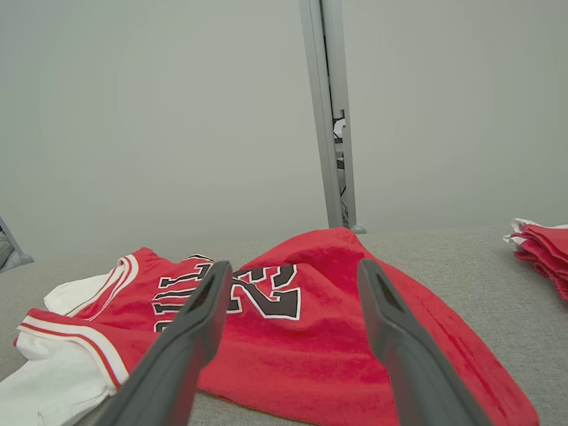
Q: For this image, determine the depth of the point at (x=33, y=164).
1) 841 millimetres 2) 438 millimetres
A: 1)
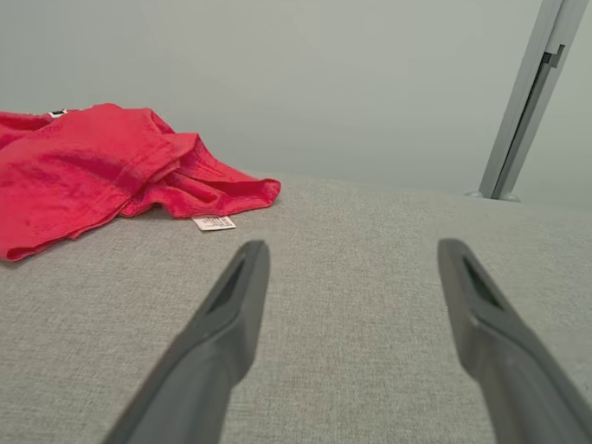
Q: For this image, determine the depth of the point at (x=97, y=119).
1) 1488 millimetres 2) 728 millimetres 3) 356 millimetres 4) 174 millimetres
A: 3)
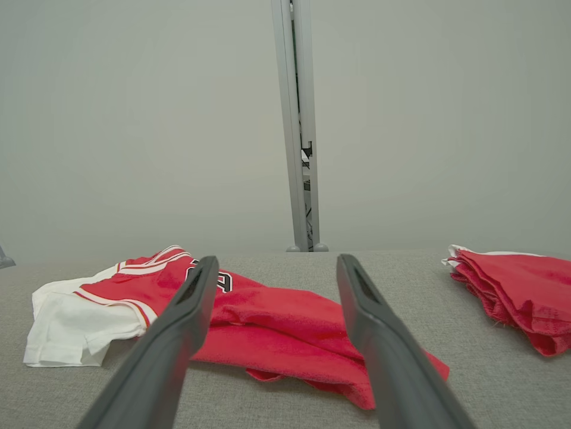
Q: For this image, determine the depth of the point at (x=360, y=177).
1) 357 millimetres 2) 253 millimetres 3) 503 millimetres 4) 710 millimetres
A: 4)
